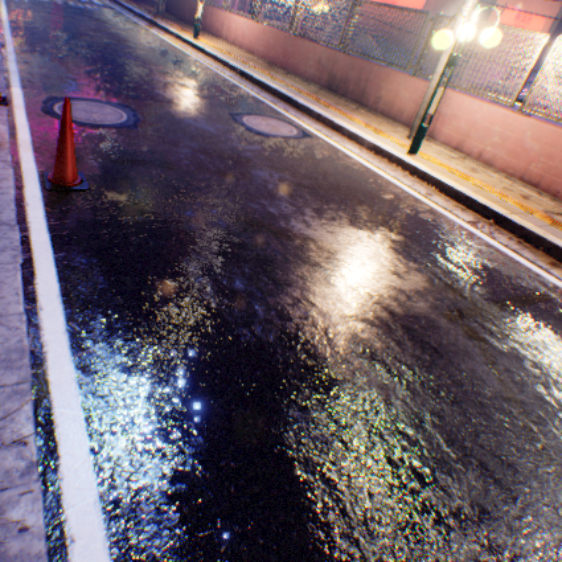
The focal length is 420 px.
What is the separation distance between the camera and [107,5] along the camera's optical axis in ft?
63.7

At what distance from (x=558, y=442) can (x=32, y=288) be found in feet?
11.7

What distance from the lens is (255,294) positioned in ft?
11.1

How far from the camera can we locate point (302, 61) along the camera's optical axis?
11915 mm

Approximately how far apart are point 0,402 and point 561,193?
26.5 ft

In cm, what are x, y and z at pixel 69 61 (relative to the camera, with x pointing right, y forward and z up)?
(-448, 806, 465)

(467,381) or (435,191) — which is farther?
(435,191)

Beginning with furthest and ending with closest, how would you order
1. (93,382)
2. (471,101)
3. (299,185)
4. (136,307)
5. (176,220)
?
1. (471,101)
2. (299,185)
3. (176,220)
4. (136,307)
5. (93,382)

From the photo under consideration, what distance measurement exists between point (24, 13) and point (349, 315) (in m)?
14.7

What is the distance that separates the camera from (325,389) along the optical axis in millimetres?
2813

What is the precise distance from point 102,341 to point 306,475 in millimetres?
1381

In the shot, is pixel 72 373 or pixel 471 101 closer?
pixel 72 373

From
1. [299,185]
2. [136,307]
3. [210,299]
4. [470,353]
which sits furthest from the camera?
[299,185]

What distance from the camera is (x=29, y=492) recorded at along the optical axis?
1.81 m

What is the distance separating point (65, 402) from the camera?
2182 millimetres

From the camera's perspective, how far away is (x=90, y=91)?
6.67m

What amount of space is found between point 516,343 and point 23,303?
151 inches

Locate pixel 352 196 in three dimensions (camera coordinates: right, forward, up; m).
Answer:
(0.94, 5.74, 1.16)

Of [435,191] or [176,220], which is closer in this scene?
[176,220]

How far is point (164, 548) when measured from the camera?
1.84 meters

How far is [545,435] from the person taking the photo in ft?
10.1

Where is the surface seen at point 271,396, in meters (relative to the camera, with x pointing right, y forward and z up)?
(-0.07, 2.64, -0.67)

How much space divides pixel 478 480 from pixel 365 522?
792mm
